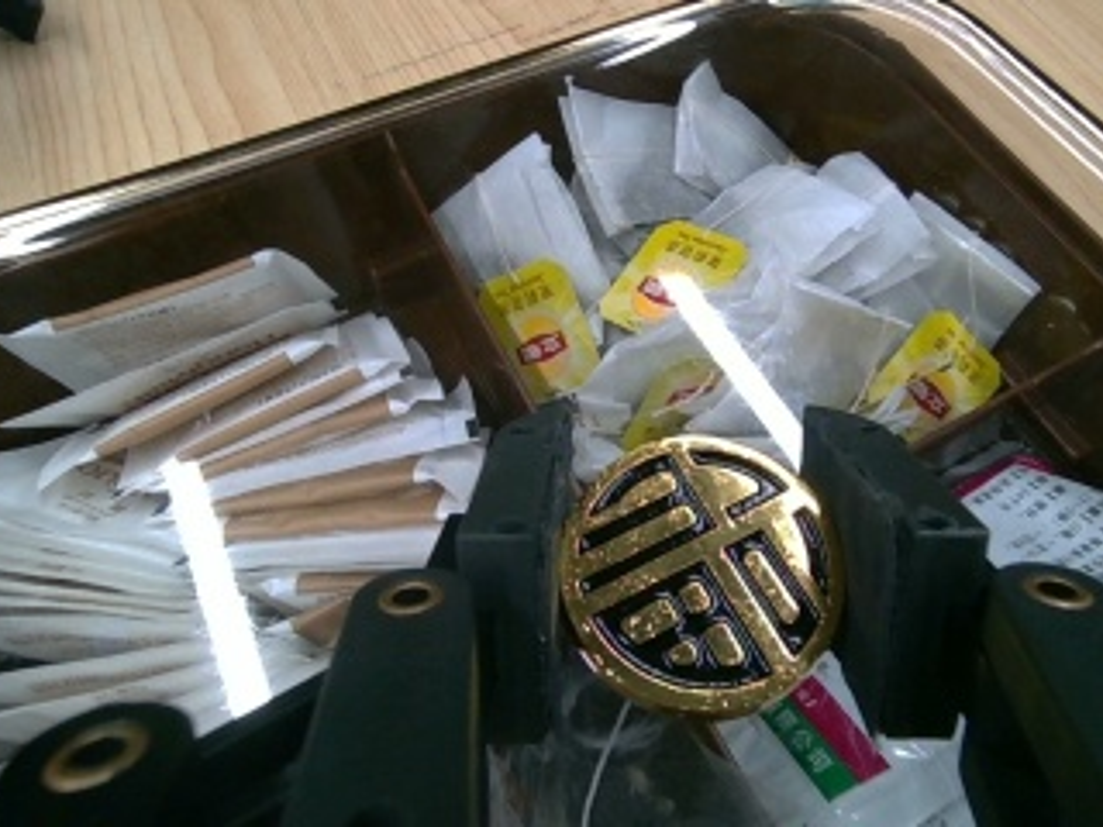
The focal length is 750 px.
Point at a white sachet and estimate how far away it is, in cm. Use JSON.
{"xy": [108, 339], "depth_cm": 16.6}
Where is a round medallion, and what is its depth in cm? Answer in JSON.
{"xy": [697, 559], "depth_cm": 8.3}
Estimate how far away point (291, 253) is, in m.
0.188
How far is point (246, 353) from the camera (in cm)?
17.3
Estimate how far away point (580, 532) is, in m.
0.086
